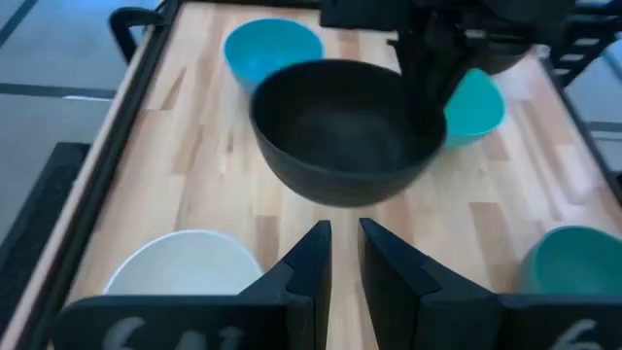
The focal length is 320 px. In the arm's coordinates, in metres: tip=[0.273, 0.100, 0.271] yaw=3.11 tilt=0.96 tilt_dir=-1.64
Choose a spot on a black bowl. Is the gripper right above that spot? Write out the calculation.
Black bowl: at (348, 147)
Where the gripper would land: (309, 343)
Offset right in the image ≈ 0.025 m
Offset up in the image ≈ 0.131 m
Image right, in the arm's axes = (cos(yaw), sin(yaw)) = (cos(3.11), sin(3.11)) = (-1.000, 0.032)
Image up, in the arm's axes = (-sin(yaw), cos(yaw)) = (-0.032, -1.000)
Move = offset right * image right + offset up * image up = 0.025 * (-1.000, 0.032) + 0.131 * (-0.032, -1.000) = (-0.029, -0.130) m
New position = tip + move = (0.273, 0.100) + (-0.029, -0.130) = (0.244, -0.030) m
Length of the move = sqrt((-0.029)^2 + (-0.130)^2) = 0.133 m
Lined up (within 0.02 m)? 0.133 >= 0.02, so no
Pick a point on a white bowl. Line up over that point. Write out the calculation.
White bowl: at (195, 262)
Where the gripper would land: (309, 343)
Offset right in the image ≈ -0.125 m
Offset up in the image ≈ 0.071 m
Image right, in the arm's axes = (cos(yaw), sin(yaw)) = (cos(3.11), sin(3.11)) = (-1.000, 0.032)
Image up, in the arm's axes = (-sin(yaw), cos(yaw)) = (-0.032, -1.000)
Move = offset right * image right + offset up * image up = -0.125 * (-1.000, 0.032) + 0.071 * (-0.032, -1.000) = (0.123, -0.075) m
New position = tip + move = (0.273, 0.100) + (0.123, -0.075) = (0.396, 0.025) m
Length of the move = sqrt(0.123^2 + (-0.075)^2) = 0.144 m
Lined up before moving (within 0.02 m)? 0.144 >= 0.02, so no
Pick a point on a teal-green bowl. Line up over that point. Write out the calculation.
Teal-green bowl: at (573, 262)
Where the gripper would land: (309, 343)
Offset right in the image ≈ 0.320 m
Offset up in the image ≈ 0.085 m
Image right, in the arm's axes = (cos(yaw), sin(yaw)) = (cos(3.11), sin(3.11)) = (-1.000, 0.032)
Image up, in the arm's axes = (-sin(yaw), cos(yaw)) = (-0.032, -1.000)
Move = offset right * image right + offset up * image up = 0.320 * (-1.000, 0.032) + 0.085 * (-0.032, -1.000) = (-0.323, -0.075) m
New position = tip + move = (0.273, 0.100) + (-0.323, -0.075) = (-0.050, 0.025) m
Length of the move = sqrt((-0.323)^2 + (-0.075)^2) = 0.332 m
Lined up before moving (within 0.02 m)? 0.332 >= 0.02, so no
